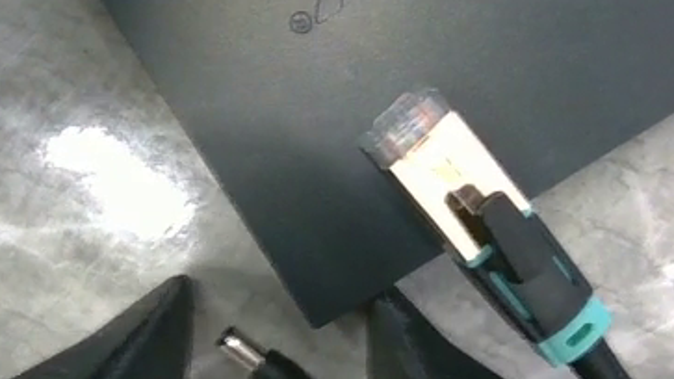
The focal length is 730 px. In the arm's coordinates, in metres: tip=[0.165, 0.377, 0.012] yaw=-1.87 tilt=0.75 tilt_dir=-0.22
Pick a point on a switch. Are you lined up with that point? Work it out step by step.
Switch: at (524, 253)
Where the gripper would land if it went straight down: (277, 295)
Gap right in the image ≈ 0.038 m
Gap up in the image ≈ 0.019 m
Image right, in the arm's axes = (cos(yaw), sin(yaw)) = (cos(-1.87), sin(-1.87)) = (-0.295, -0.956)
Image up, in the arm's axes = (-sin(yaw), cos(yaw)) = (0.956, -0.295)
Move = gap right * image right + gap up * image up = 0.038 * (-0.295, -0.956) + 0.019 * (0.956, -0.295) = (0.007, -0.042) m
Target = tip + move = (0.165, 0.377) + (0.007, -0.042) = (0.172, 0.335) m
Distance to move = sqrt(0.007^2 + (-0.042)^2) = 0.043 m
Lined up (within 0.02 m)? 0.043 >= 0.02, so no
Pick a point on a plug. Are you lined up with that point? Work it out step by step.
Plug: at (257, 366)
Where the gripper would land if it went straight down: (277, 295)
Gap right in the image ≈ -0.004 m
Gap up in the image ≈ -0.015 m
Image right, in the arm's axes = (cos(yaw), sin(yaw)) = (cos(-1.87), sin(-1.87)) = (-0.295, -0.956)
Image up, in the arm's axes = (-sin(yaw), cos(yaw)) = (0.956, -0.295)
Move = gap right * image right + gap up * image up = -0.004 * (-0.295, -0.956) + (-0.015) * (0.956, -0.295) = (-0.013, 0.008) m
Target = tip + move = (0.165, 0.377) + (-0.013, 0.008) = (0.152, 0.385) m
Distance to move = sqrt((-0.013)^2 + 0.008^2) = 0.015 m
Lined up (within 0.02 m)? 0.015 < 0.02, so yes
